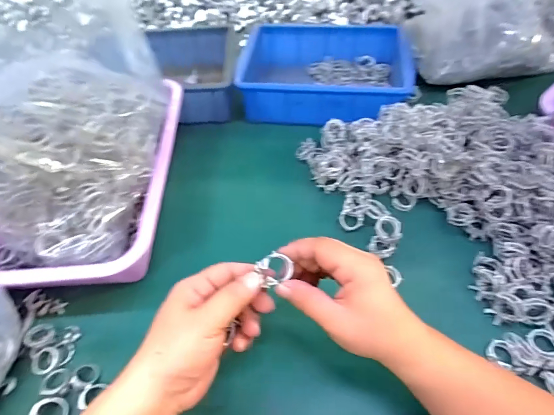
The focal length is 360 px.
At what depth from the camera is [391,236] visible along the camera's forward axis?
39.7cm

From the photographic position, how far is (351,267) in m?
0.263

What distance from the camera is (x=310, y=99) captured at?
0.501m

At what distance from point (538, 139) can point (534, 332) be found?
219 millimetres

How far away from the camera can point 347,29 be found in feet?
1.897

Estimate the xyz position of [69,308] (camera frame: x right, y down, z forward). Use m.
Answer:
(-0.221, 0.107, 0.382)

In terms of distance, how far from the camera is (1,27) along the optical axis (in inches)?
26.79

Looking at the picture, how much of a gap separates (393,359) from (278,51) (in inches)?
20.41

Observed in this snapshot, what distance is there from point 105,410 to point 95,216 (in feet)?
0.602

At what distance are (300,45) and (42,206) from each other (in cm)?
45.7

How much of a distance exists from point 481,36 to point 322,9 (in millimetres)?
285

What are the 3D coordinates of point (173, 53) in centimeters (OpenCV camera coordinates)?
(-18.5, -27.5, 64.0)

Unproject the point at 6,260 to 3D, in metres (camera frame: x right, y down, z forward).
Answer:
(-0.296, 0.058, 0.392)

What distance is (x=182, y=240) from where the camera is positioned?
0.437 meters

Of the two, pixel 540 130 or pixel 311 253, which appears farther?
pixel 540 130

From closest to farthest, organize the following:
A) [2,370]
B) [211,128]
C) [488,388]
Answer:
1. [488,388]
2. [2,370]
3. [211,128]

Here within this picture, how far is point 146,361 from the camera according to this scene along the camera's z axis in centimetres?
23.5

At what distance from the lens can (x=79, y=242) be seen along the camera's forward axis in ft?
1.126

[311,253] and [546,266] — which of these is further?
[546,266]

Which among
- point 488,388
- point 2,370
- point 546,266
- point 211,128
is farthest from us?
point 211,128

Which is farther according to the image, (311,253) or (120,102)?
(120,102)

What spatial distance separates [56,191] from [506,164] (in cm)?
46.6

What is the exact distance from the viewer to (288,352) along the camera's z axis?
0.332m
